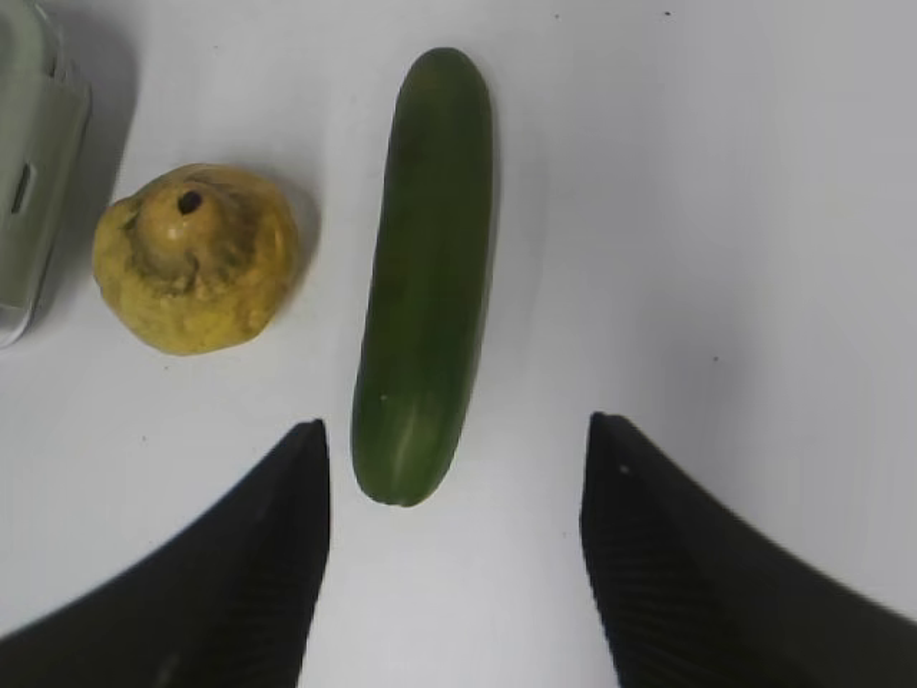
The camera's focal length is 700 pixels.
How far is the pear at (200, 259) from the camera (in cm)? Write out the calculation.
Real size ≈ 7.2 cm
Opposite edges: (107, 306), (293, 213)
Size in pixels = √((293 − 107)² + (306 − 213)²) = 208 px
Depth = focal length × real size ÷ size in pixels = 700 × 7.2 ÷ 208 = 24.2 cm
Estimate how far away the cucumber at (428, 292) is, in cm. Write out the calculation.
Real size ≈ 17.3 cm
Opposite edges: (399, 505), (462, 52)
Size in pixels = √((462 − 399)² + (505 − 52)²) = 457 px
Depth = focal length × real size ÷ size in pixels = 700 × 17.3 ÷ 457 = 26.5 cm
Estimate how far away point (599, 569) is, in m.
0.110
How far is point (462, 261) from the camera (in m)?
0.257
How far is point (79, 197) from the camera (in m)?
0.305
